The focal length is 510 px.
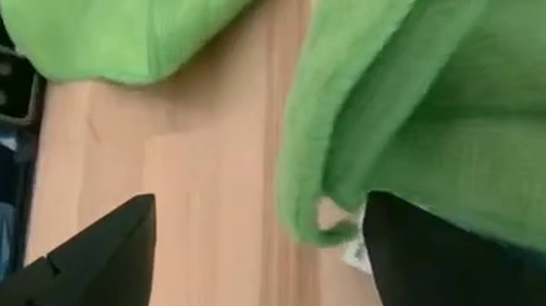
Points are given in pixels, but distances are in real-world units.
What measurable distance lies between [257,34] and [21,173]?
6.97 inches

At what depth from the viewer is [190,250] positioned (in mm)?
219

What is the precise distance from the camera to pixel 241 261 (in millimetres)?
205

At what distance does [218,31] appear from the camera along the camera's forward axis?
22.1 cm

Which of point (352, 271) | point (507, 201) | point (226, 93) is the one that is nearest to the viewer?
point (507, 201)

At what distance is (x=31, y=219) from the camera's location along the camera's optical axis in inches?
11.11

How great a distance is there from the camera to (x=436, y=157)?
127mm

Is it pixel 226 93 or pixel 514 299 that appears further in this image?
pixel 226 93

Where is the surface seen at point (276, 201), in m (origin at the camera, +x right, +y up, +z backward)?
(0.001, -0.019, -0.202)

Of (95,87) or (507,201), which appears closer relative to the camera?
(507,201)

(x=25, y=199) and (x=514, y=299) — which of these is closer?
(x=514, y=299)

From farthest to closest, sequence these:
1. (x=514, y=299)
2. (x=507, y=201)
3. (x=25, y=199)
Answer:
(x=25, y=199) → (x=507, y=201) → (x=514, y=299)

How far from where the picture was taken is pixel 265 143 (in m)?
0.211

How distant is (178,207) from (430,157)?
131 mm

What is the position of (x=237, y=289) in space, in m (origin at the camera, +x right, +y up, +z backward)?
(-0.015, -0.054, -0.203)

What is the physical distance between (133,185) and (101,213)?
2.5cm

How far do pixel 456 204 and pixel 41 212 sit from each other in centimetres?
23.6

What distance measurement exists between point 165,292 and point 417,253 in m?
0.158

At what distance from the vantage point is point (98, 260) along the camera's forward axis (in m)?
0.071

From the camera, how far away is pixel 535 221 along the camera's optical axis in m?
0.113

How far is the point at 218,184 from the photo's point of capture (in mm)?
219

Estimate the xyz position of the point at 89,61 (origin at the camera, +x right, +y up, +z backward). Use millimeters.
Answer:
(-102, 51, -267)

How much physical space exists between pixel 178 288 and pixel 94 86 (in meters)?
0.129
